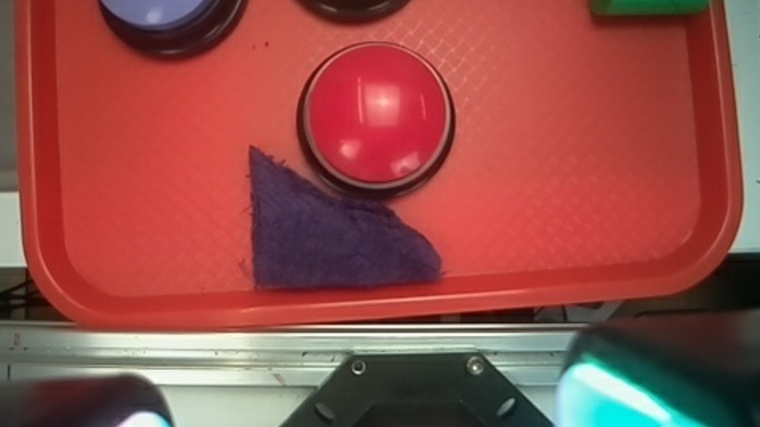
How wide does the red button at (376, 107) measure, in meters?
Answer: 0.08
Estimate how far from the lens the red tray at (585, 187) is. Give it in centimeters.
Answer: 30
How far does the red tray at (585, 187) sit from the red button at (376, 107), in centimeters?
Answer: 13
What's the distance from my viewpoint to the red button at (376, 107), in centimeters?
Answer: 27
